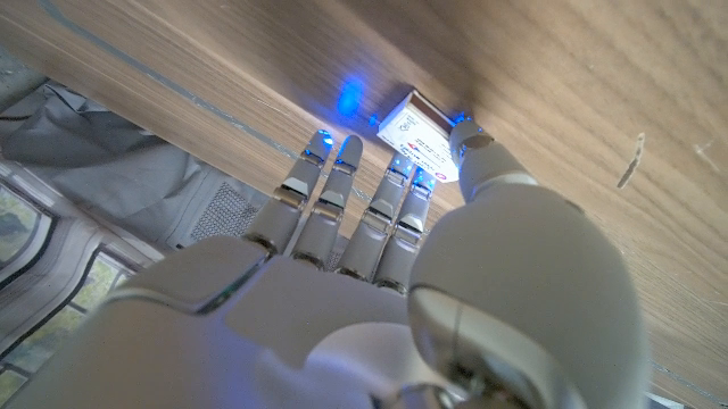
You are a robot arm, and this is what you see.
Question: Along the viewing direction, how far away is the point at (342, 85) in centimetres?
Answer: roughly 10.0 centimeters

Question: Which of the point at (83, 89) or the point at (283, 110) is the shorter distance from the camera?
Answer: the point at (283, 110)

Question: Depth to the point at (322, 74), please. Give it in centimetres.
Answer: roughly 9.9 centimeters

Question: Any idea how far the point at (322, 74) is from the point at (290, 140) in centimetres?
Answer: roughly 5.6 centimeters

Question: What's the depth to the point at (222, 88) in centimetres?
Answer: roughly 13.0 centimeters

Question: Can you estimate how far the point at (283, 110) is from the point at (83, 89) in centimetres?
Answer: roughly 20.8 centimeters

